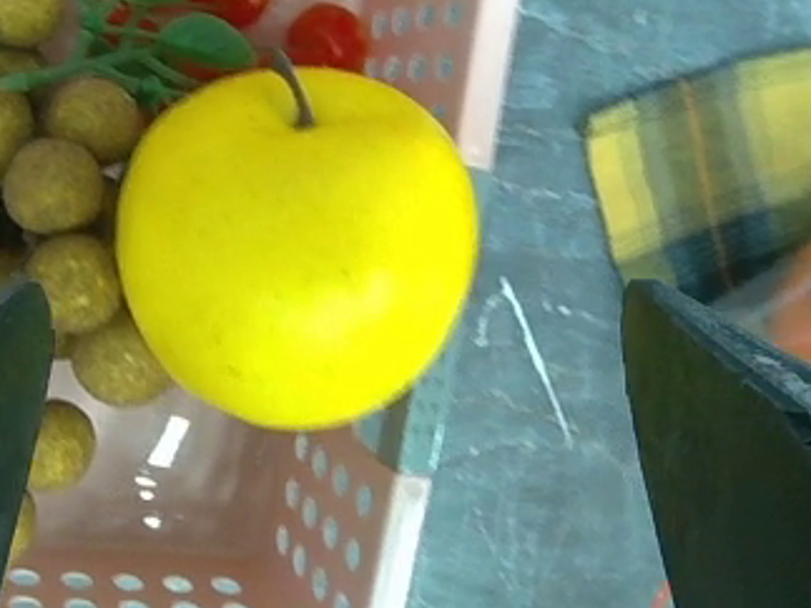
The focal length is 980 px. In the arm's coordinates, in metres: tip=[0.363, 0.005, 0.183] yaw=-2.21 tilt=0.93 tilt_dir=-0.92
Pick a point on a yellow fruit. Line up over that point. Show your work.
Yellow fruit: at (295, 260)
Spot straight below the gripper: (262, 277)
Error right in the image ≈ 0.005 m
Error up in the image ≈ 0.003 m
Image right, in the arm's axes = (cos(yaw), sin(yaw)) = (cos(-2.21), sin(-2.21)) = (-0.597, -0.803)
Image up, in the arm's axes = (-sin(yaw), cos(yaw)) = (0.803, -0.597)
Move = error right × image right + error up × image up = 0.005 × (-0.597, -0.803) + 0.003 × (0.803, -0.597) = (-0.001, -0.006) m
New position = tip + move = (0.363, 0.005) + (-0.001, -0.006) = (0.362, -0.001) m
Distance to move = √((-0.001)² + (-0.006)²) = 0.006 m
Already lined up (within 0.02 m)? 0.006 < 0.02, so yes
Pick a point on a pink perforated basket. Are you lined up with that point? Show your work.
Pink perforated basket: at (222, 569)
Spot straight below the gripper: (262, 277)
Error right in the image ≈ 0.018 m, after correcting for the viewing angle (in raw pixels, the point is left of the landing spot)
Error up in the image ≈ -0.103 m
Image right, in the arm's axes = (cos(yaw), sin(yaw)) = (cos(-2.21), sin(-2.21)) = (-0.597, -0.803)
Image up, in the arm's axes = (-sin(yaw), cos(yaw)) = (0.803, -0.597)
Move = error right × image right + error up × image up = 0.018 × (-0.597, -0.803) + (-0.103) × (0.803, -0.597) = (-0.093, 0.047) m
New position = tip + move = (0.363, 0.005) + (-0.093, 0.047) = (0.270, 0.052) m
Distance to move = √((-0.093)² + 0.047²) = 0.104 m
Lined up (within 0.02 m)? 0.104 ≥ 0.02, so no
